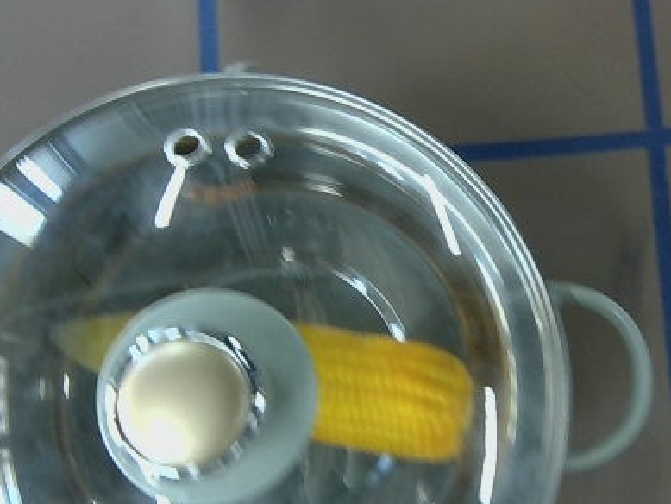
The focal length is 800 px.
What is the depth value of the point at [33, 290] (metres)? Its depth is about 0.321 metres.
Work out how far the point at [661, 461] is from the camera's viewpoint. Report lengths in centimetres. Roughly 39.2 centimetres.
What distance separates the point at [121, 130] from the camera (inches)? It's roughly 12.3 inches from the lens.
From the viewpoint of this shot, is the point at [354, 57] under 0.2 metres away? no
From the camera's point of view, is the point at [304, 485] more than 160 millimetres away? yes
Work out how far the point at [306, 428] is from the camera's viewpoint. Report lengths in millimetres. Maybe 242 millimetres.
